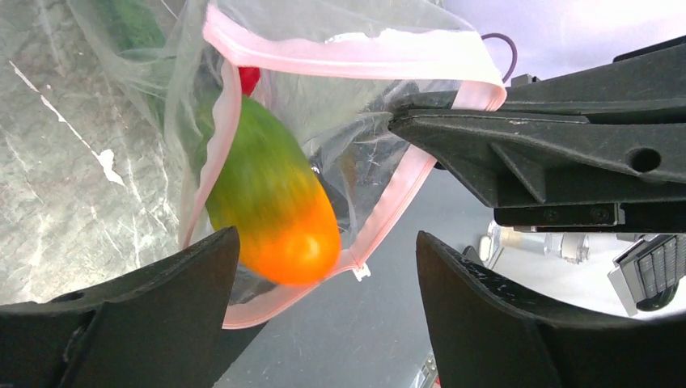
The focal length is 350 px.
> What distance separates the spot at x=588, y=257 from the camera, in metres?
Around 0.714 metres.
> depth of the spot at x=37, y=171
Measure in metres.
Around 0.269 metres.
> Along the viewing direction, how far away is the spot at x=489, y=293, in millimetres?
Around 82 millimetres.
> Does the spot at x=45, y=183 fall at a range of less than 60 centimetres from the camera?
Yep.
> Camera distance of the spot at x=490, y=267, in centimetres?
Around 89.9 centimetres.
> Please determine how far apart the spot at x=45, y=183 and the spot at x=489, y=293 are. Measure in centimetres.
Around 33.2 centimetres.
